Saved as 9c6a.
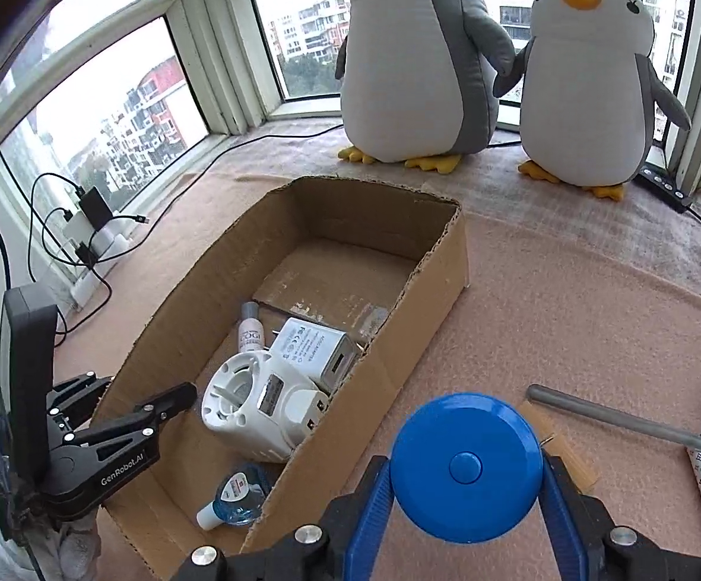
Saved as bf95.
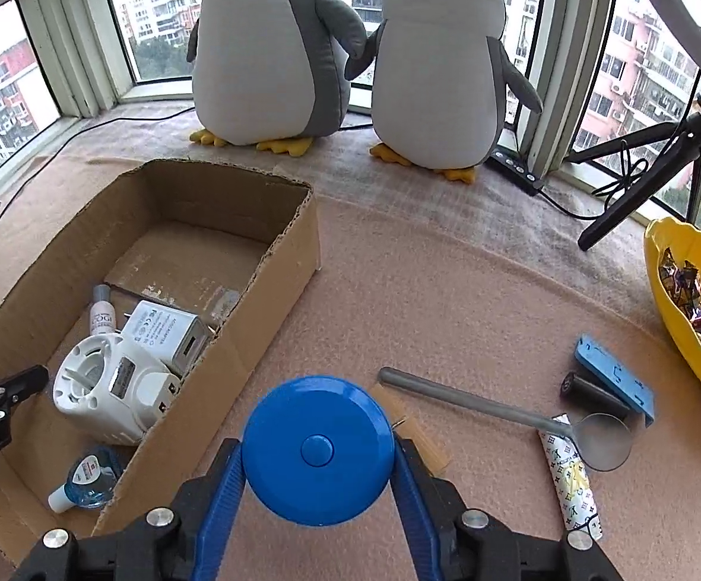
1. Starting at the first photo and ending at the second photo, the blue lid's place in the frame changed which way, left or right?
Left.
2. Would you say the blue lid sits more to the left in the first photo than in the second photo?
No.
